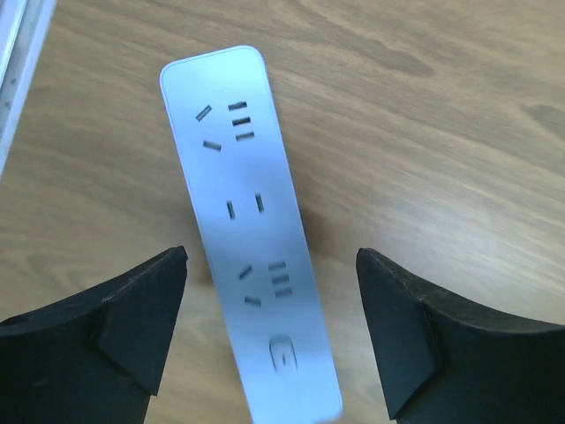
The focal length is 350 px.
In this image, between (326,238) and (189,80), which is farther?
(326,238)

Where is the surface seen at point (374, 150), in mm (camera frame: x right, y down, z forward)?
(45, -33, 171)

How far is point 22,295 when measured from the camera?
7.16 inches

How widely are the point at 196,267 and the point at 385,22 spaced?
152 mm

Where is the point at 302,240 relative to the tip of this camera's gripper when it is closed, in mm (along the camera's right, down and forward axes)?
(14, -5, 17)

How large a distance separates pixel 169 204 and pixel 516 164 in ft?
0.578

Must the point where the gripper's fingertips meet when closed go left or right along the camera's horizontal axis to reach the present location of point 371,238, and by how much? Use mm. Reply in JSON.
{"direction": "right", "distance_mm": 50}

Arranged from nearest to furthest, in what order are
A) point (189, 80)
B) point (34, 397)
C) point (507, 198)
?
point (34, 397) < point (189, 80) < point (507, 198)

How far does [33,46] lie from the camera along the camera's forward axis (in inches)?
6.48

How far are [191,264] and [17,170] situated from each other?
9.9 centimetres

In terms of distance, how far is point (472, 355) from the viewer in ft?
0.200

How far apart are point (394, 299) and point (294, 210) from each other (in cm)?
7.2

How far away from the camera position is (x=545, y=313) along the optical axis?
0.184 metres

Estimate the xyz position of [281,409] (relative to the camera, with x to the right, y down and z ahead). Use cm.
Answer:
(-0.2, 9.8, 17.5)

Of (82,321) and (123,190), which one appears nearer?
(82,321)

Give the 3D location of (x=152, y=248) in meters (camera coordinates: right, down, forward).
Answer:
(-0.069, 0.016, 0.178)

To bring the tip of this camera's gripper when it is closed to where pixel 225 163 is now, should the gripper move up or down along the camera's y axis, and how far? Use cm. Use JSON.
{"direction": "up", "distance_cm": 4.1}

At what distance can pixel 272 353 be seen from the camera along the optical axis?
17.2 cm

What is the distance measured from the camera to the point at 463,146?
171 millimetres

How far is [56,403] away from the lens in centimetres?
6.9

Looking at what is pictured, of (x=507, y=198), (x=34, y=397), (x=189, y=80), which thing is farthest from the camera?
(x=507, y=198)

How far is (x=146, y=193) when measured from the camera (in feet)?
0.572

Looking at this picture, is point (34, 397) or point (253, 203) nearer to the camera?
point (34, 397)

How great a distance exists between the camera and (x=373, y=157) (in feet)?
0.564

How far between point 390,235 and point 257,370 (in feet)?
0.316

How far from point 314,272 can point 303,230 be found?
1.07 inches

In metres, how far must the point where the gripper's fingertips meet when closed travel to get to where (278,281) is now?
0.024
